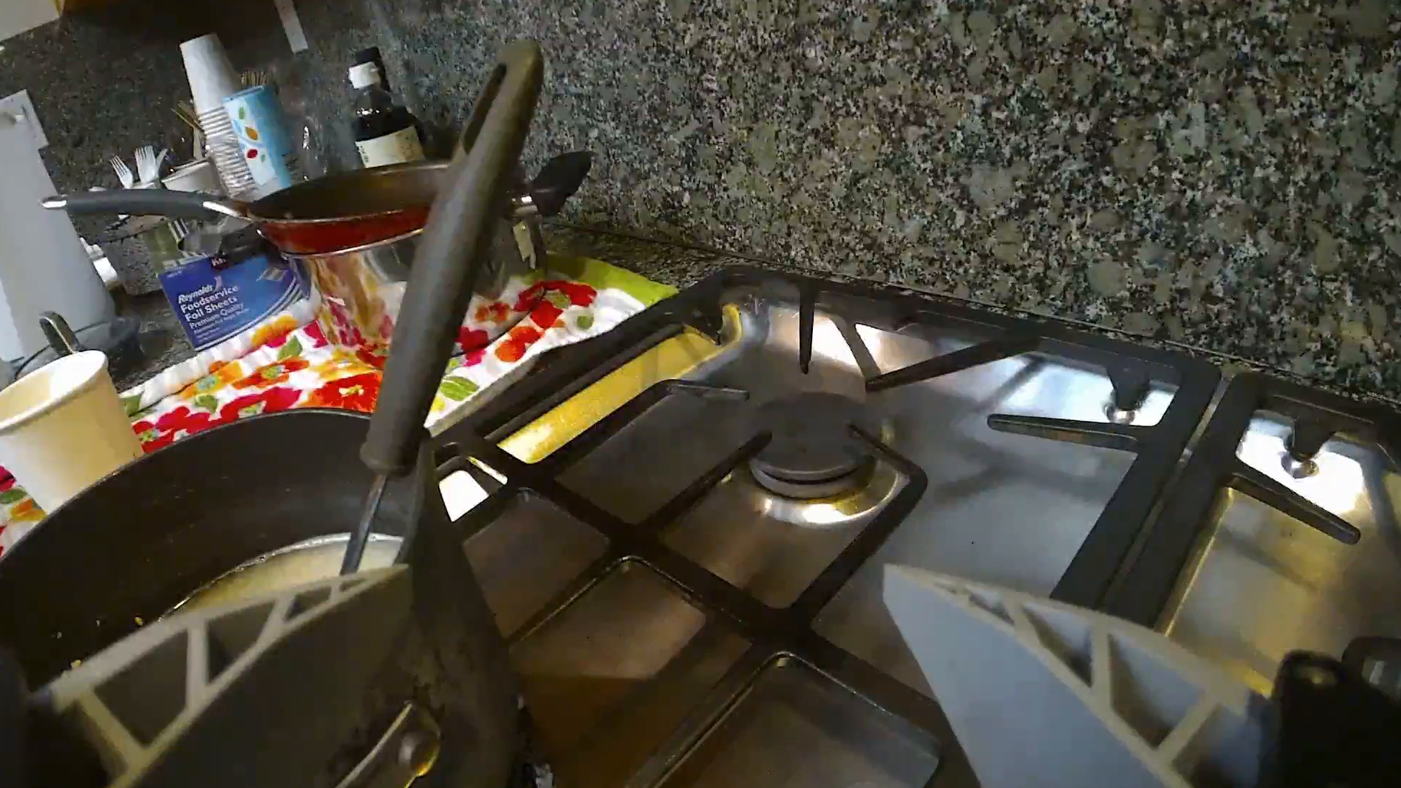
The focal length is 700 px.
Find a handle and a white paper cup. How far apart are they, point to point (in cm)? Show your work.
Handle: pixel (451, 248), depth ≈ 18.2 cm
White paper cup: pixel (55, 427), depth ≈ 33.9 cm
Difference across the image ≈ 27.6 cm
Depth difference = 33.9 − 18.2 = 15.7 cm
Total distance = √(difference across the image² + depth difference²) = √(27.6² + 15.7²) = 31.8 cm
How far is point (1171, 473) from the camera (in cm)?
25.0
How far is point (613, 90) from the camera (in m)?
0.593
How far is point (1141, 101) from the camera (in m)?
0.319
